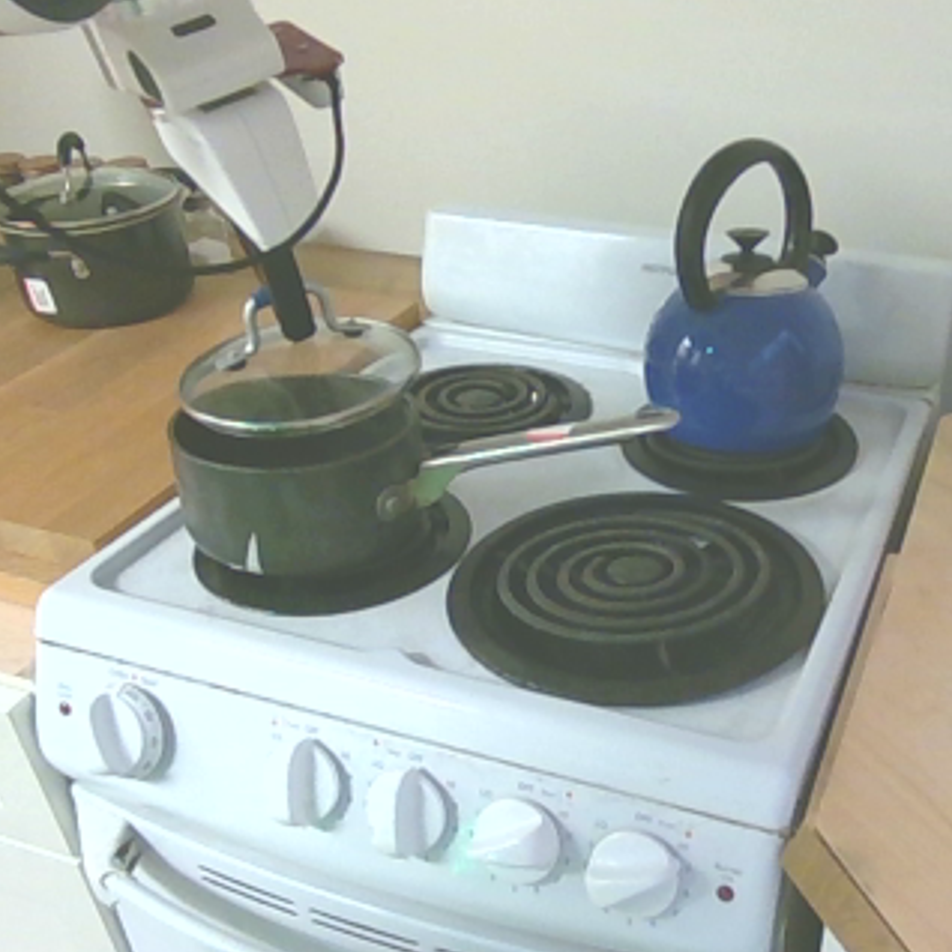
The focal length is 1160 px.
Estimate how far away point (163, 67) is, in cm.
55.7
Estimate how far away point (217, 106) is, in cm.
57.3
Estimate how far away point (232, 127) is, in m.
0.573
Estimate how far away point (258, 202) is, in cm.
59.1
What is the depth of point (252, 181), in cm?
58.5
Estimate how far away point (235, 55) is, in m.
0.563
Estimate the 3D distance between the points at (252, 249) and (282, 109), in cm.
11.9
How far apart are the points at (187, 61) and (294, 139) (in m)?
0.059
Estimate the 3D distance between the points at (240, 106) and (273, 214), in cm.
5.3
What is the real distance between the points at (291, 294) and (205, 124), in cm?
15.4
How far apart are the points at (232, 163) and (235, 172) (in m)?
0.004
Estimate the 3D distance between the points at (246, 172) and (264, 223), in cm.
2.6
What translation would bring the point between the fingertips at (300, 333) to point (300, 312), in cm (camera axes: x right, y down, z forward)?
0.5, -0.9, -1.8
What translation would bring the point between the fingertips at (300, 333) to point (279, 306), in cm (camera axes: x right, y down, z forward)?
-0.5, -1.1, -2.9
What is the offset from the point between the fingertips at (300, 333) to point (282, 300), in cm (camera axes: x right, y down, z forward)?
-0.2, -1.4, -3.1
